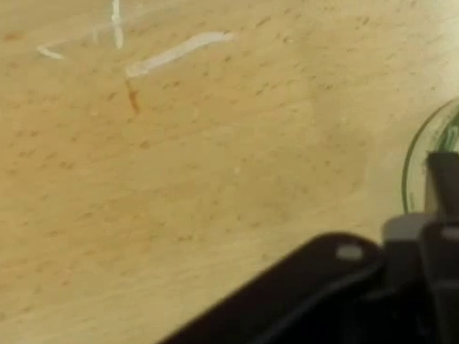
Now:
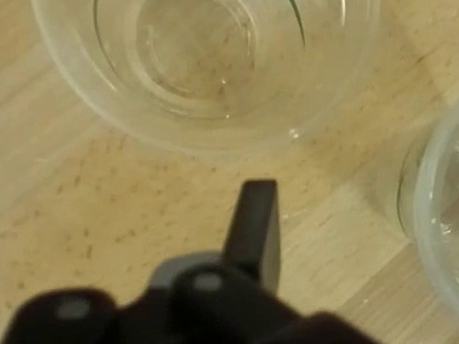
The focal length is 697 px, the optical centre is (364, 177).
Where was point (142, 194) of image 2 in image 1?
out of view
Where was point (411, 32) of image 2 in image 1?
out of view
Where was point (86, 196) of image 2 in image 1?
out of view
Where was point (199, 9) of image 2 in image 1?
out of view
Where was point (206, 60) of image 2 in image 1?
out of view
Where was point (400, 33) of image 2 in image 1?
out of view
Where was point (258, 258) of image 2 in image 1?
on the gripper
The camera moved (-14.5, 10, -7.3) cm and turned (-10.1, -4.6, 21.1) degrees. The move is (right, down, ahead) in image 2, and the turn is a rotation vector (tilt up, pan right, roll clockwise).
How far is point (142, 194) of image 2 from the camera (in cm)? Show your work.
Same point in image 1: out of view, so can't triangulate
Depth by eye: about 29.5 cm
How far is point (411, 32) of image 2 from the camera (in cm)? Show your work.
Same point in image 1: out of view, so can't triangulate
Depth by eye: about 32.5 cm
